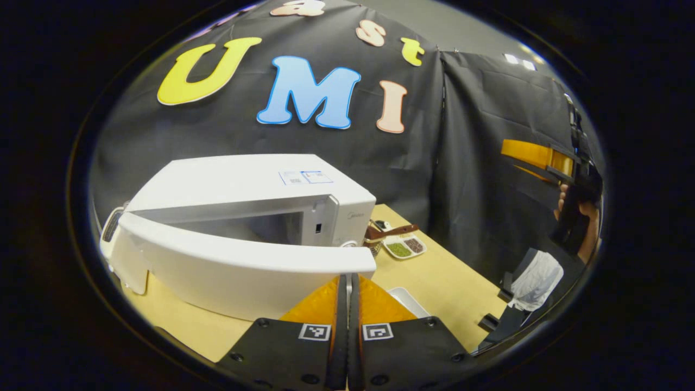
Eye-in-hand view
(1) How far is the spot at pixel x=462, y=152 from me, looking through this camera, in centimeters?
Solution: around 78.5 centimeters
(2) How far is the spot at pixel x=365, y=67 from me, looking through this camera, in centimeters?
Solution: around 52.4 centimeters
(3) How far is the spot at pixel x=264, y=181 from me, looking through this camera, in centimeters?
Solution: around 26.2 centimeters
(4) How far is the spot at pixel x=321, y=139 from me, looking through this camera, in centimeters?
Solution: around 59.9 centimeters
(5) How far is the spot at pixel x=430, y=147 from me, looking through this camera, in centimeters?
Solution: around 86.0 centimeters
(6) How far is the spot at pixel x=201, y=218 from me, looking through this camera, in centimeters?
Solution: around 16.6 centimeters
